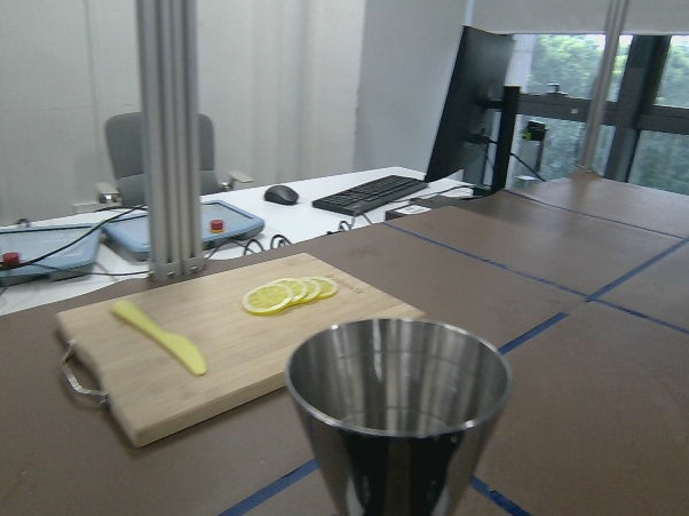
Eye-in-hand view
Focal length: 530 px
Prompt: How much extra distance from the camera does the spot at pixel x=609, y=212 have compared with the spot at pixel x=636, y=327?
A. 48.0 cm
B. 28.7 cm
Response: A.

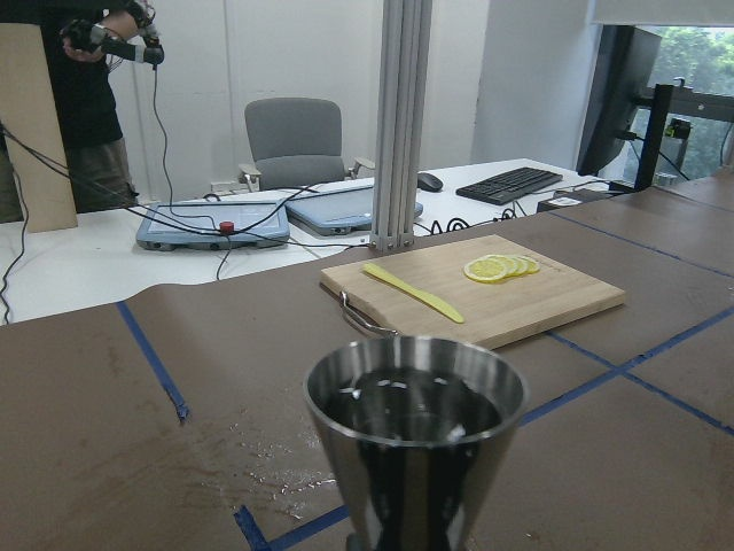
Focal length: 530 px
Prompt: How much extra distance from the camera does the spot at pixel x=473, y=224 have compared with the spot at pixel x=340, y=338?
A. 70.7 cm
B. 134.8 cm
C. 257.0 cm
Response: A.

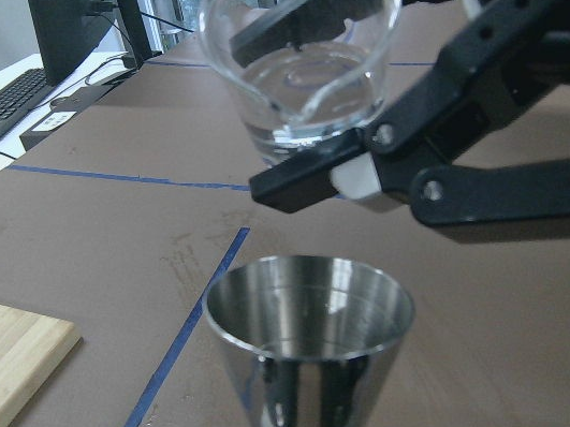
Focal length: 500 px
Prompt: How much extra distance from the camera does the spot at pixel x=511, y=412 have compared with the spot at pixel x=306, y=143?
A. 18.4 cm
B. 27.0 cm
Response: A.

